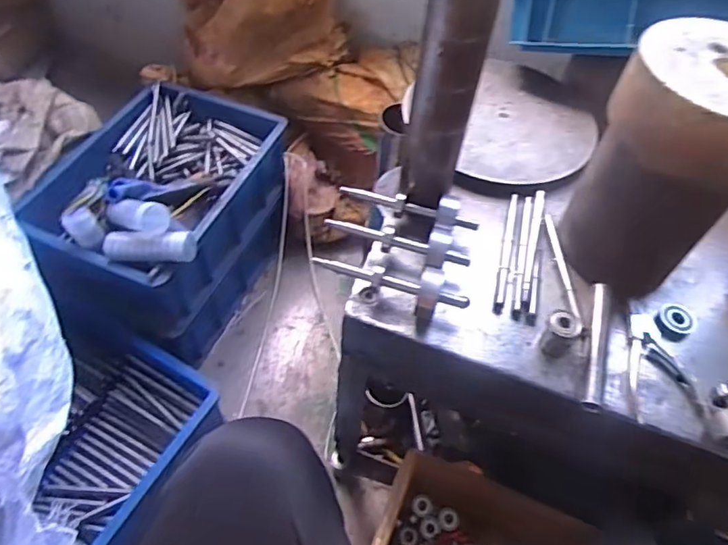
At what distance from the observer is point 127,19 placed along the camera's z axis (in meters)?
1.416

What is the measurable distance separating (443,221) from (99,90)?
128.8cm

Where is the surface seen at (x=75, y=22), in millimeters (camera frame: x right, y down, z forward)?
(-791, -685, 1392)

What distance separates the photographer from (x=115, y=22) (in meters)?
1.412

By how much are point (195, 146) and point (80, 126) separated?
19.8cm

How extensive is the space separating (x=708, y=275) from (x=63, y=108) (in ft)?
3.384

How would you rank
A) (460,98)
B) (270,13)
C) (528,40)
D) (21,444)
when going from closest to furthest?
(460,98) < (21,444) < (528,40) < (270,13)

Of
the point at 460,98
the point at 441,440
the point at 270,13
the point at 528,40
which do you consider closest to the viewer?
the point at 460,98

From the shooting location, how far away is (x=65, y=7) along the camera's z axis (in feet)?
4.537

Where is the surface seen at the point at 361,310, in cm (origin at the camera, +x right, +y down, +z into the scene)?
(-0.2, 3.9, 56.8)

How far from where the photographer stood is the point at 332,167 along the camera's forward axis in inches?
43.58

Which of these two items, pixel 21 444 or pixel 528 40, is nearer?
pixel 21 444

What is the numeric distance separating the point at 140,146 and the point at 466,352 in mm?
732

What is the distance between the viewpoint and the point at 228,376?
99.7 centimetres

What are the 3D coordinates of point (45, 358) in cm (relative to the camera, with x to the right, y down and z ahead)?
(-37.1, 9.9, 63.3)

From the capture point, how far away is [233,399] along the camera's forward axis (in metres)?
0.954

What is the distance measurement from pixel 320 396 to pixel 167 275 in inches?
14.20

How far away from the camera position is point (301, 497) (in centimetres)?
44.9

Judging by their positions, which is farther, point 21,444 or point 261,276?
point 261,276

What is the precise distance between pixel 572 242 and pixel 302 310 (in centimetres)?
61.0

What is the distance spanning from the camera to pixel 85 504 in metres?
0.788

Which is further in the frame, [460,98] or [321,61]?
[321,61]

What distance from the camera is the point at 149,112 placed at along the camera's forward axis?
0.989 meters
